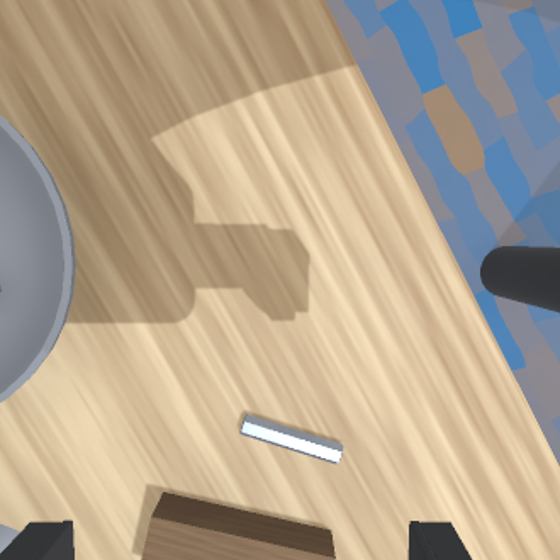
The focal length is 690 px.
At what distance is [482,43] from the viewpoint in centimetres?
118.6

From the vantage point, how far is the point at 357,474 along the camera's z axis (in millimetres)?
312

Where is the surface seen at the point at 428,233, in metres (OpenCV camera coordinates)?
(0.066, -0.020, 0.305)

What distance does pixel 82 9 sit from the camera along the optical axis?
30.1 centimetres

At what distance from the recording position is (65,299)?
267 millimetres

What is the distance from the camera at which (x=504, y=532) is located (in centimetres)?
31.2

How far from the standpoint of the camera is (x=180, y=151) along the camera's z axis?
0.304 metres

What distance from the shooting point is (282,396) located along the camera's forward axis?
31.0 centimetres

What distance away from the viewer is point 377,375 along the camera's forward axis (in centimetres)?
30.9

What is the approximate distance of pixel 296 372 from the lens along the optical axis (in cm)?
30.9
